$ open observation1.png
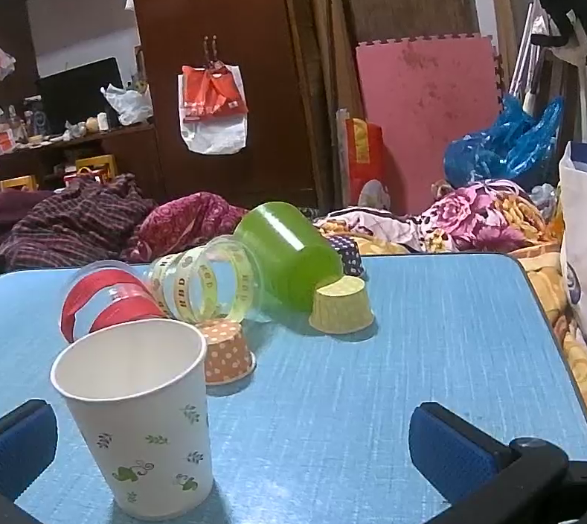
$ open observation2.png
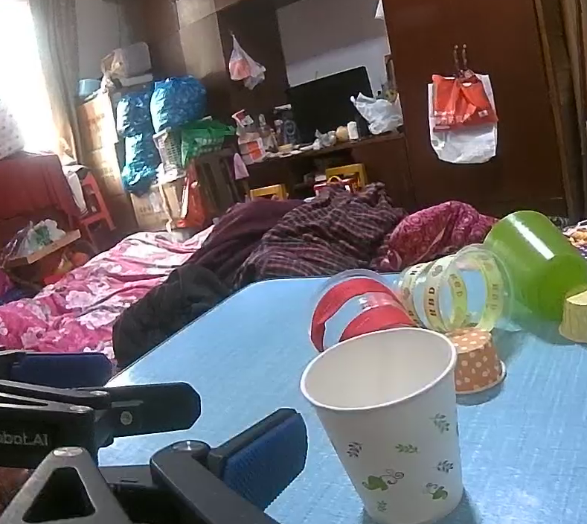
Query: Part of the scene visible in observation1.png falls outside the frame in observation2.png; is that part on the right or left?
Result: right
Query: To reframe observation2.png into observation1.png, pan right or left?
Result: right
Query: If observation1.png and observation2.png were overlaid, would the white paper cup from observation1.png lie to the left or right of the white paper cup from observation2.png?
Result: left
